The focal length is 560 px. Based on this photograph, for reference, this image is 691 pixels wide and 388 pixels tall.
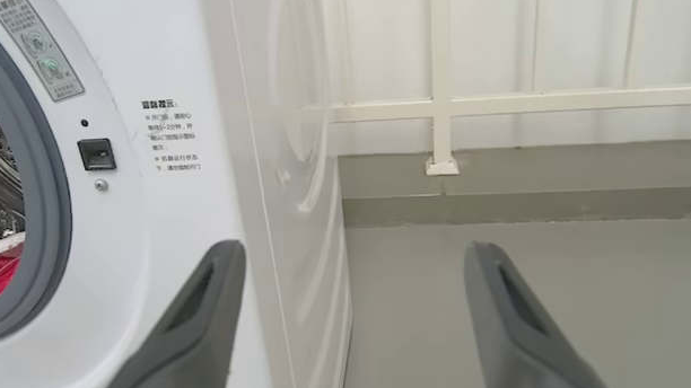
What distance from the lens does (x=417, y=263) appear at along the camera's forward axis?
1.138 m

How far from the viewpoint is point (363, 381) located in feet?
2.726

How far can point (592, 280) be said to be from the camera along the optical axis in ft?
3.384

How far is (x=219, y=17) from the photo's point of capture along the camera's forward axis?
34.2 cm

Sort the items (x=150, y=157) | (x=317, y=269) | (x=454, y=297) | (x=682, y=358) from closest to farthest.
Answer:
(x=150, y=157), (x=317, y=269), (x=682, y=358), (x=454, y=297)

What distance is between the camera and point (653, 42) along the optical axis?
4.135ft

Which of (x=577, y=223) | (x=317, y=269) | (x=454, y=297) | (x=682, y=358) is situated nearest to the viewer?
(x=317, y=269)

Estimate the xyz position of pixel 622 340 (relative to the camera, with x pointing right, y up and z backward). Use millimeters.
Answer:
(438, -233, -870)

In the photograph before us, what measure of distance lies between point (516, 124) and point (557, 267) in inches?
19.48

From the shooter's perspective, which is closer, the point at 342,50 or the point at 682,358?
the point at 682,358

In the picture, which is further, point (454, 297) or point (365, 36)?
point (365, 36)

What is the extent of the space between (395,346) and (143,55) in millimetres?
693

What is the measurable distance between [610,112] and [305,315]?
1158mm

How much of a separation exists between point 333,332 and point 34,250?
0.405m

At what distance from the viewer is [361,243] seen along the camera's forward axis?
124.3 centimetres

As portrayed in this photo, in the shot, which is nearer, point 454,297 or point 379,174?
point 454,297

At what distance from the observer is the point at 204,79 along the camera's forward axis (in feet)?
1.102

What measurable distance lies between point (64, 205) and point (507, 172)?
1.110 meters

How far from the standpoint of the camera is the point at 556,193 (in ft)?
4.016

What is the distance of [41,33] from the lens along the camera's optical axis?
35.3cm

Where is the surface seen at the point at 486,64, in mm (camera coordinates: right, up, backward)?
(331, 305, -1327)

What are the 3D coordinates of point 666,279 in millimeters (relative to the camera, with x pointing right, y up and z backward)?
(586, -157, -1008)
